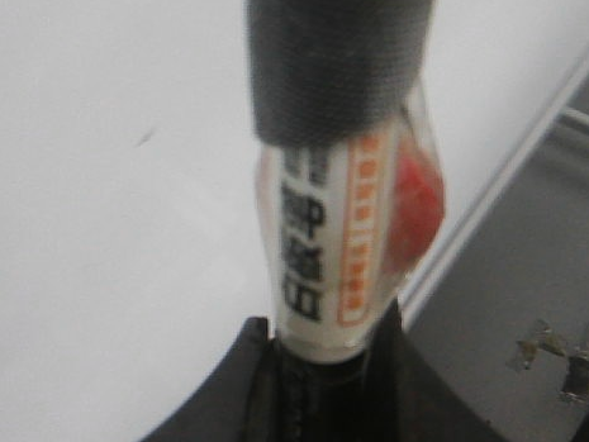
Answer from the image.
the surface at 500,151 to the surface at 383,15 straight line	35.8 cm
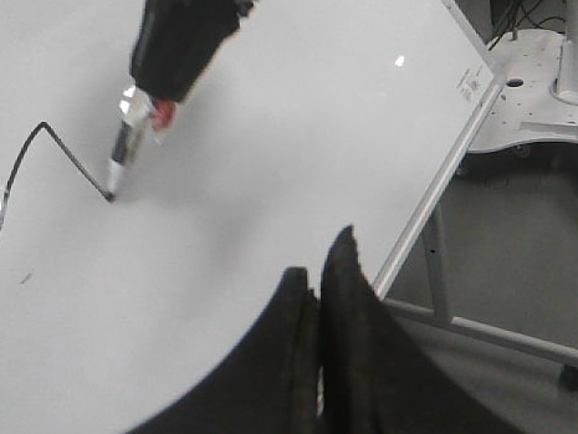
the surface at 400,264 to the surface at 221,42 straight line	30.3 cm
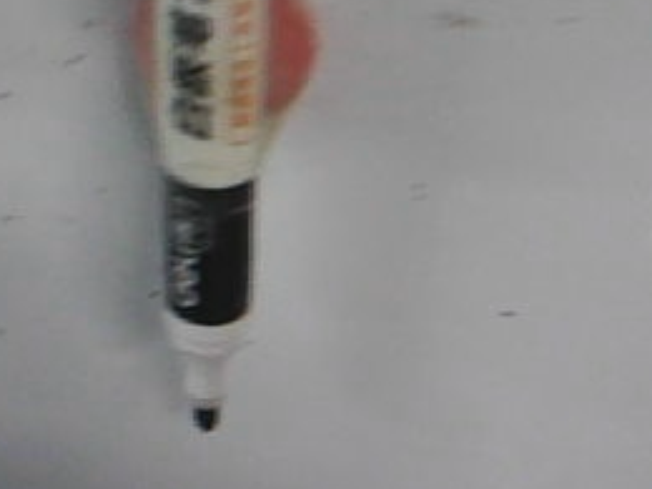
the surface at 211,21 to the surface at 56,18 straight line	4.2 cm
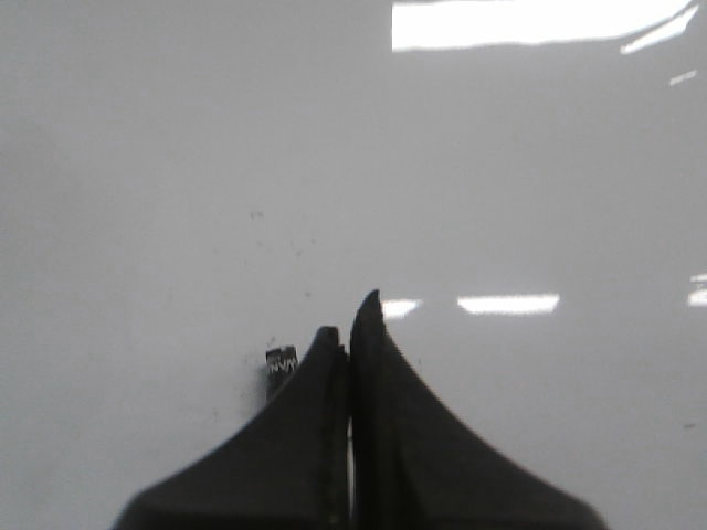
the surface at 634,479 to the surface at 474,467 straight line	36.0 cm
